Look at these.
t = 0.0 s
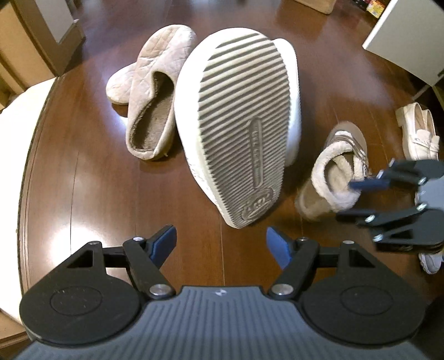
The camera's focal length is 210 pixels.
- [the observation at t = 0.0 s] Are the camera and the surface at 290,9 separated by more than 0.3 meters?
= Yes
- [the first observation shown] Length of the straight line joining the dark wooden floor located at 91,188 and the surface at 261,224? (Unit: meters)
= 0.31
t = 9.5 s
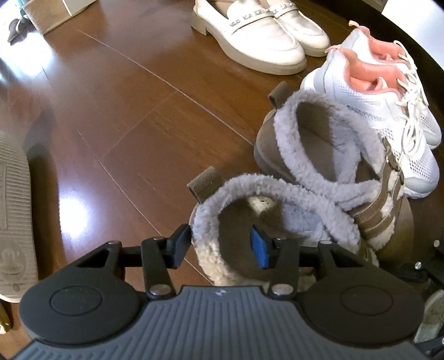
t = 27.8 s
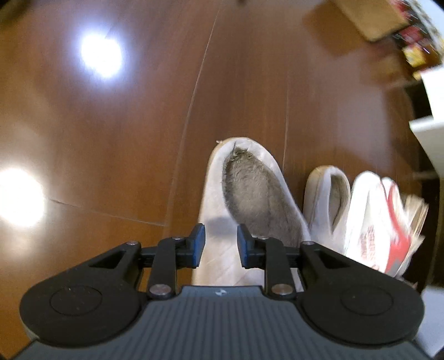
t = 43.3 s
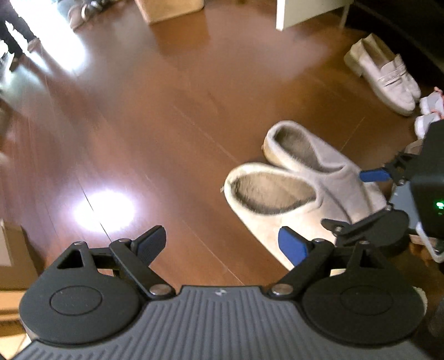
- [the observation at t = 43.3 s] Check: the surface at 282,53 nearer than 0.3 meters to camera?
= No
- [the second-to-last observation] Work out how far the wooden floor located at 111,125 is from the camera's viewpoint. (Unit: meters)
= 0.19
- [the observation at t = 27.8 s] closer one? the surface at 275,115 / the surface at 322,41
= surface at 275,115
